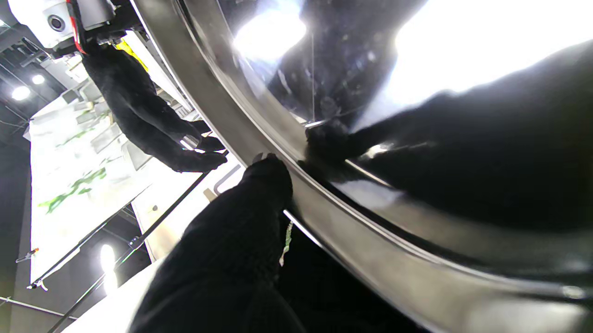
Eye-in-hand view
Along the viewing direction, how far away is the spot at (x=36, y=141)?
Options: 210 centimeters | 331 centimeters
210 centimeters
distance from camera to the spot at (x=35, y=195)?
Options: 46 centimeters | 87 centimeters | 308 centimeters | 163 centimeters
163 centimeters
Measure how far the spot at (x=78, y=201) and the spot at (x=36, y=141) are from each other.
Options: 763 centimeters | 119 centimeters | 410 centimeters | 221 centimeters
119 centimeters
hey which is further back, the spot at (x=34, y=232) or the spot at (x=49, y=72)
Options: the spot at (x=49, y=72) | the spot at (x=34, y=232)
the spot at (x=49, y=72)
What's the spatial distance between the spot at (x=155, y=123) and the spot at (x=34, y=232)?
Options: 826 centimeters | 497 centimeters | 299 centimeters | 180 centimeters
180 centimeters
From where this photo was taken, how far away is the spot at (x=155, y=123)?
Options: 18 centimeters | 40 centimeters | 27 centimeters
27 centimeters
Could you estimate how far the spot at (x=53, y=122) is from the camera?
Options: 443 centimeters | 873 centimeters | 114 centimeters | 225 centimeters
225 centimeters
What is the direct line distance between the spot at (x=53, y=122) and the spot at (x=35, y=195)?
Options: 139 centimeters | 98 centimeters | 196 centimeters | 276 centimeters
98 centimeters
